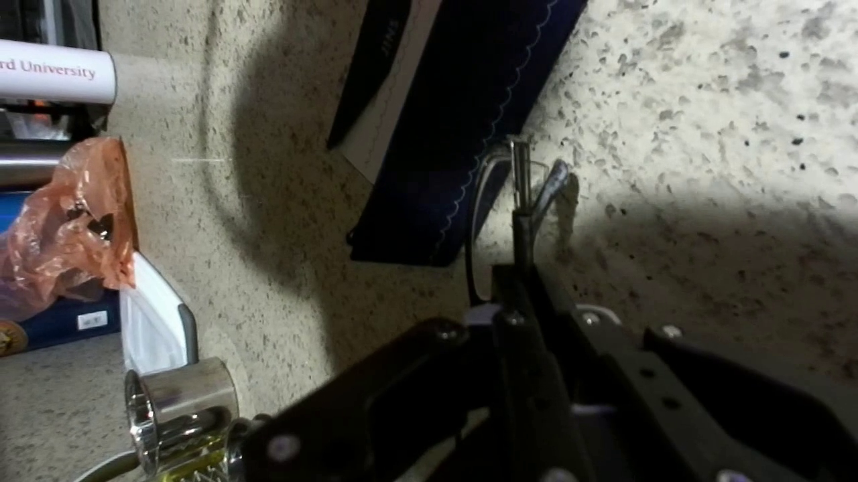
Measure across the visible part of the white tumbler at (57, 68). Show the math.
Actual size ≈ 7.3 cm
Opposite edges: (56, 101), (59, 46)
Size in pixels = √((59 − 56)² + (101 − 46)²) = 55 px
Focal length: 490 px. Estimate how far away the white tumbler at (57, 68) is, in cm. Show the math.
Depth = focal length × actual size ÷ size in pixels = 490 × 7.3 ÷ 55 = 65.0 cm
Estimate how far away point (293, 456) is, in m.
0.082
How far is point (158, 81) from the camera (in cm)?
57.6
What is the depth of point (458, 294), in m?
0.268
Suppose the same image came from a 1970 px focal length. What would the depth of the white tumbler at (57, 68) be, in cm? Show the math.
Depth = focal length × actual size ÷ size in pixels = 1970 × 7.3 ÷ 55 = 261.5 cm
